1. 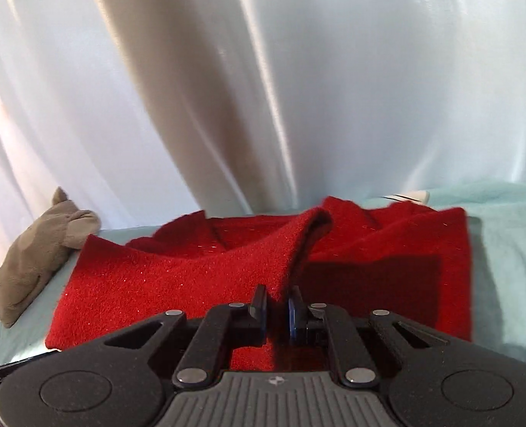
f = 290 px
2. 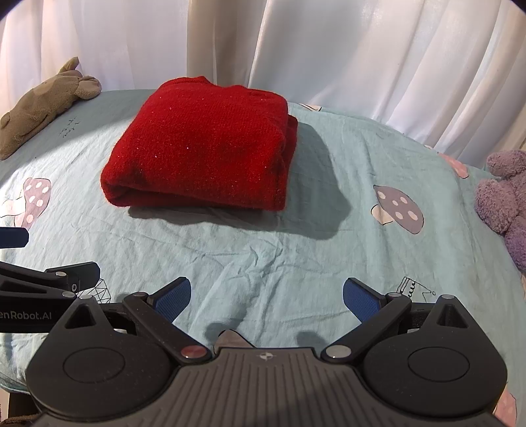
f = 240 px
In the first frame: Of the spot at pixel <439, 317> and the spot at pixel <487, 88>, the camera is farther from the spot at pixel <487, 88>.
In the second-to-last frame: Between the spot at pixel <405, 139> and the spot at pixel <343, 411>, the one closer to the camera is the spot at pixel <343, 411>.
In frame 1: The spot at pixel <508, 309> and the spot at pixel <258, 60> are 0.334 meters apart.
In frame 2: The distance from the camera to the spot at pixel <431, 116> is 0.466 meters.
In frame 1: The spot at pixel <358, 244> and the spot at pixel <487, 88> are 0.232 meters apart.
